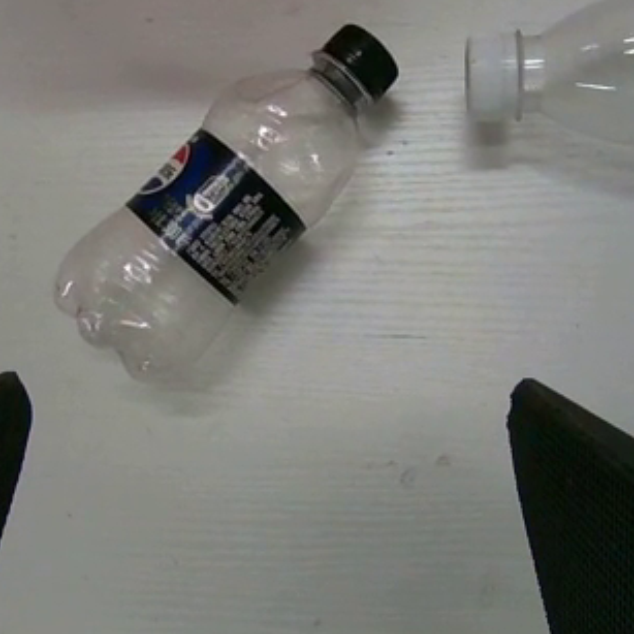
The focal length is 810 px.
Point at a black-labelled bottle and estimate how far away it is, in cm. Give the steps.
Location: (149, 286)
Endpoints: (96, 344), (384, 47)
Size in pixels = √((384 - 96)² + (344 - 47)²) = 414 px
True size ≈ 15.4 cm
Depth = focal length × true size / size in pixels = 810 × 15.4 / 414 = 30.1 cm
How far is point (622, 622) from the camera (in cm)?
9.5
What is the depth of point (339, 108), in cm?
30.5
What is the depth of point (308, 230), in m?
0.338
